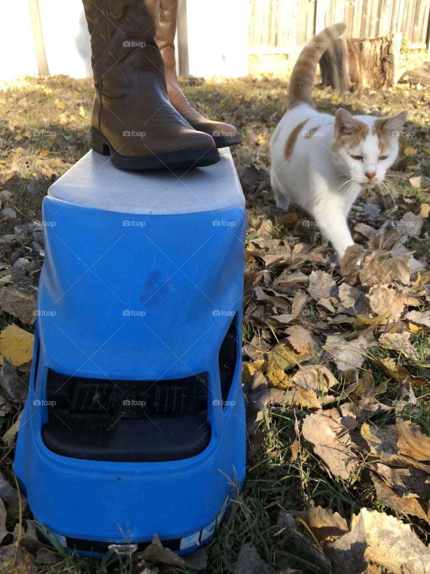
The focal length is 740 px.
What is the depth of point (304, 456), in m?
0.73
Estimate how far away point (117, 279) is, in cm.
65.3
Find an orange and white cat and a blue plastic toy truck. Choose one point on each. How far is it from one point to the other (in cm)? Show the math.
Orange and white cat: at (327, 151), depth ≈ 119.5 cm
Blue plastic toy truck: at (137, 359), depth ≈ 62.7 cm
Gap in the image plane ≈ 37.6 cm
Depth gap = 119.5 − 62.7 = 56.8 cm
Straight-line distance = √(gap in the image plane² + depth gap²) = √(37.6² + 56.8²) = 68.1 cm
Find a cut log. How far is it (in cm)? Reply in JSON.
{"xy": [362, 63], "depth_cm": 284.0}
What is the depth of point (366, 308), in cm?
97.0
